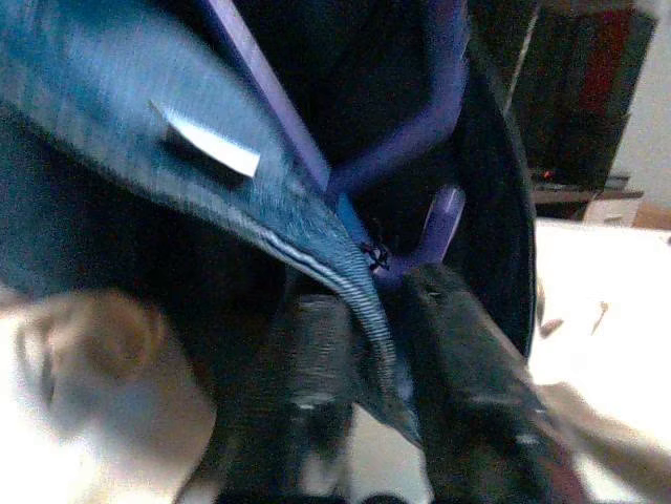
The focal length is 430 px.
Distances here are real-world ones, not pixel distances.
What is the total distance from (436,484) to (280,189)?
62 mm

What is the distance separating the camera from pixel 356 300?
0.082 meters

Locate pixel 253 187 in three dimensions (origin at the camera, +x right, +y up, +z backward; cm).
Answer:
(-1.7, 1.3, -8.5)

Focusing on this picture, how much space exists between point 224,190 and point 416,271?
42 millimetres

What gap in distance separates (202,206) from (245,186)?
0.036 feet

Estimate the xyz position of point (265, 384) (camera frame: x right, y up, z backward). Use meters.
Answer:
(-0.010, -0.019, -0.061)

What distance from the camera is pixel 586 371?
294mm

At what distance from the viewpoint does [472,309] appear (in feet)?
0.247

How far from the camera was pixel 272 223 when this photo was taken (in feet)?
0.264

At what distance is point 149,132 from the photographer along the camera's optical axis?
0.077 meters

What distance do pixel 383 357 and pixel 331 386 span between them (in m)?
0.031

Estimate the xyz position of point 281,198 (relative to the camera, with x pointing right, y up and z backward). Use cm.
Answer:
(-1.2, 1.1, -8.8)

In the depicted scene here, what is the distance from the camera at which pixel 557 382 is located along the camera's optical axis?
0.906ft

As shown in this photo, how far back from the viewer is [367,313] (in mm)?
83

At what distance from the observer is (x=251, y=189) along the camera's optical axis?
84 millimetres

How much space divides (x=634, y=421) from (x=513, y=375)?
25.1 cm

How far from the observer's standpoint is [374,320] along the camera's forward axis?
8.4 centimetres
